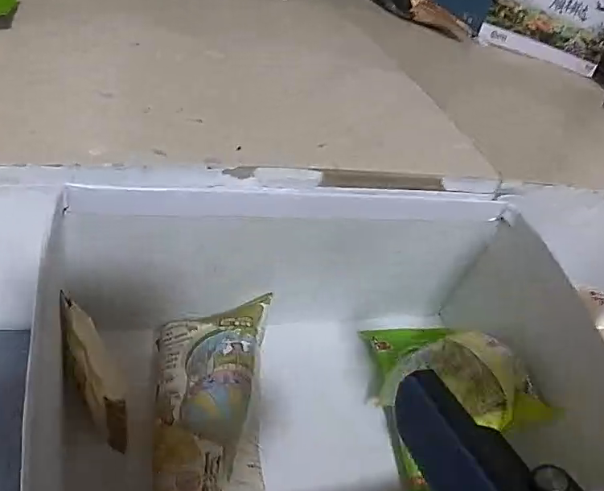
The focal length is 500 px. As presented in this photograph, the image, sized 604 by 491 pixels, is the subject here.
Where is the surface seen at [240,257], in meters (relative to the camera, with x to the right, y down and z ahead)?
(-0.033, 0.006, 0.270)

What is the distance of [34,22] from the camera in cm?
31.2

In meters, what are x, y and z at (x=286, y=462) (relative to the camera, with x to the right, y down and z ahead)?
(-0.004, 0.122, 0.262)

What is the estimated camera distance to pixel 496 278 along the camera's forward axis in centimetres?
32.5

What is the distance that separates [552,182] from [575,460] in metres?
0.20

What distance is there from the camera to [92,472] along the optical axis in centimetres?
22.0

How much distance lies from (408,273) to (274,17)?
271 mm

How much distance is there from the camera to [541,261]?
0.958ft

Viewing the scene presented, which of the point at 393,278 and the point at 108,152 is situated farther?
the point at 393,278

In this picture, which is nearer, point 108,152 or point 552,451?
point 108,152

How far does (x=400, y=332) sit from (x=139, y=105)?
0.23m

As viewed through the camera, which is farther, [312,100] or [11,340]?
[312,100]

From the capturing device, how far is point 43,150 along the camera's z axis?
0.691 feet

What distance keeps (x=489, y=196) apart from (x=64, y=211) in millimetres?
259

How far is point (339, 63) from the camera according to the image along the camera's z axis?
15.08 inches

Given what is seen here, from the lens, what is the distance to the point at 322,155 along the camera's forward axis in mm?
272

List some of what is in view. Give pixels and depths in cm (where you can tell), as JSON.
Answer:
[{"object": "wide window ledge", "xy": [166, 76]}, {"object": "white cardboard box", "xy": [560, 318], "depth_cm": 27.3}, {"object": "small tan packet", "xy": [89, 370], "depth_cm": 22.0}, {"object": "yellow-green chip bag", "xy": [479, 382], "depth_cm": 25.9}, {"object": "long cream corn-cake packet", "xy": [210, 471], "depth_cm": 21.0}]

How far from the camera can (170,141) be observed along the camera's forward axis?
0.24 metres
